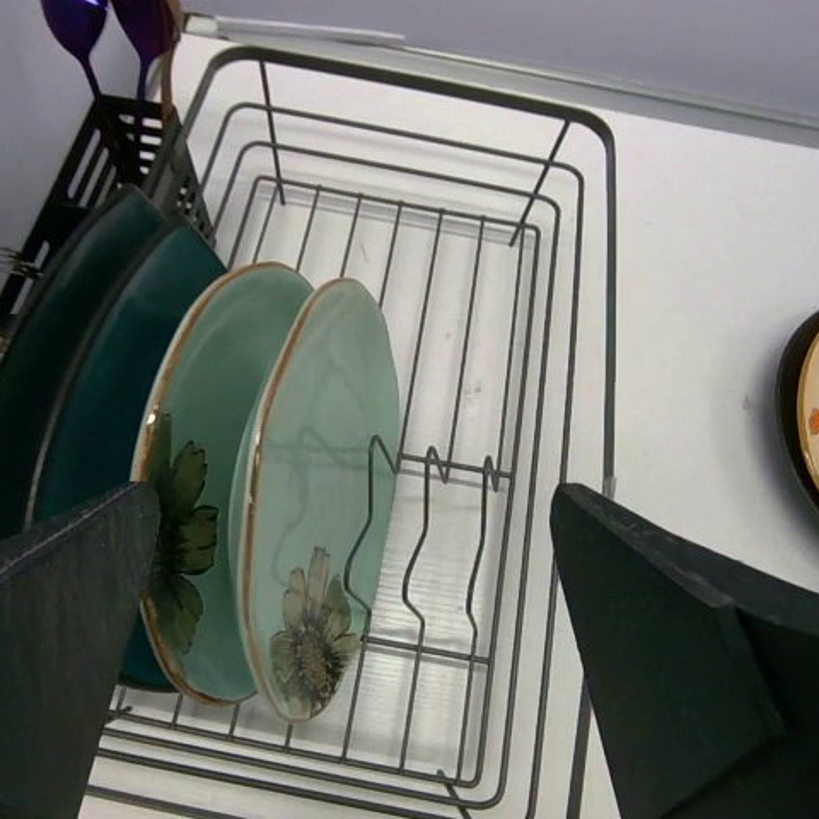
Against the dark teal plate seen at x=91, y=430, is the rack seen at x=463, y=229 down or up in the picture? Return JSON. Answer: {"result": "up"}
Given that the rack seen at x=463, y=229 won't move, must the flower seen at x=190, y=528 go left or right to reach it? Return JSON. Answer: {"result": "right"}
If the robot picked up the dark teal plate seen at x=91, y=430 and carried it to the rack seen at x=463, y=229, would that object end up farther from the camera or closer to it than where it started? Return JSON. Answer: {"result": "farther"}
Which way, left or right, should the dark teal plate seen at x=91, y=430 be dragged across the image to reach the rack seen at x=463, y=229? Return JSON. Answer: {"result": "right"}
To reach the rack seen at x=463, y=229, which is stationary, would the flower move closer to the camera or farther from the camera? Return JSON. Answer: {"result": "farther"}
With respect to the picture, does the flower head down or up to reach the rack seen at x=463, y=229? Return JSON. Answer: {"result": "up"}
